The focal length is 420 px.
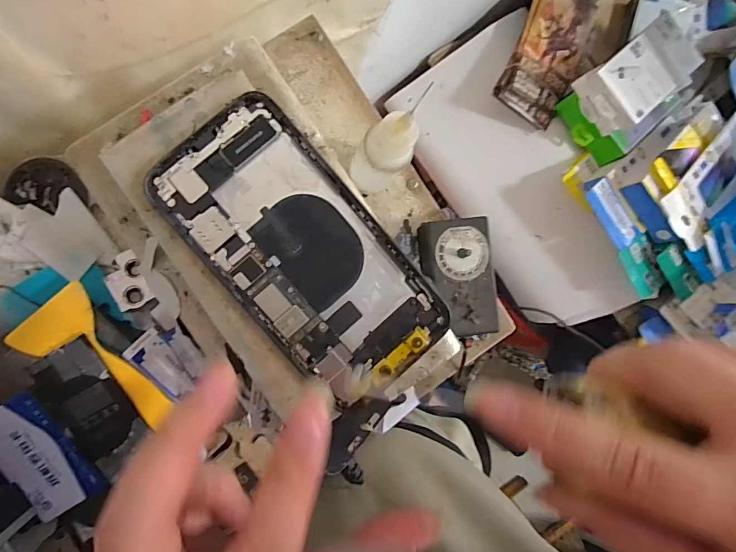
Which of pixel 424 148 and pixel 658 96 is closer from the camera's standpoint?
pixel 658 96

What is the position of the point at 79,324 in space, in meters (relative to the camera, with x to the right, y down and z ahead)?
(-0.198, 0.033, 0.270)

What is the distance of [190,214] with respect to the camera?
0.193 m

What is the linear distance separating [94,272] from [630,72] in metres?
0.819

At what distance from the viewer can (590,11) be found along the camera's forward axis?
0.810 metres

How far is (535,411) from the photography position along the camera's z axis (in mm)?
148

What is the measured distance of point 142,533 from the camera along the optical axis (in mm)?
110

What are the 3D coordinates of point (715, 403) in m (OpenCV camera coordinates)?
(0.107, 0.041, 0.142)

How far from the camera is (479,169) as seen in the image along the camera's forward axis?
853 mm

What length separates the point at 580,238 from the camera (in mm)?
886

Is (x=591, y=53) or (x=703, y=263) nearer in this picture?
(x=703, y=263)

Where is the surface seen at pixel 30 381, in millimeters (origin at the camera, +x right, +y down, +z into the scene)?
(-228, 72, 261)

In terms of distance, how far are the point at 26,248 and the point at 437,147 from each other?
74.2 centimetres

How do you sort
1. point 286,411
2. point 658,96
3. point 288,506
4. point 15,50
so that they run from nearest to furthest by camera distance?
point 288,506
point 286,411
point 15,50
point 658,96

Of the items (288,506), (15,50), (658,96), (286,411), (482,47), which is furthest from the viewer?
(482,47)

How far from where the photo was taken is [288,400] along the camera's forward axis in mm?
202

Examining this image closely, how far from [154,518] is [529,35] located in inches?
34.79

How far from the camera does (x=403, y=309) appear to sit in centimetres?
21.3

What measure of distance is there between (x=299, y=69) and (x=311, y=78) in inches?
0.44

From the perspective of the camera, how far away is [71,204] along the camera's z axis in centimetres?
29.5

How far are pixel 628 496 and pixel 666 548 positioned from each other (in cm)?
3.9

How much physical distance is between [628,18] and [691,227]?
1.488 ft
